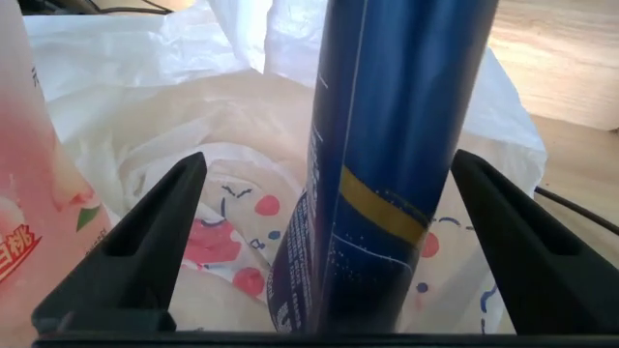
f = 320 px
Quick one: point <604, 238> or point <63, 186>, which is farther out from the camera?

Between point <63, 186> and point <604, 238>, the more distant from the lens is point <604, 238>.

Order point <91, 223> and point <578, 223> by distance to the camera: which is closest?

In this photo, of point <91, 223> and point <578, 223>, the one closer to the camera is point <91, 223>.

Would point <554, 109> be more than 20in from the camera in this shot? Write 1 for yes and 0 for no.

0

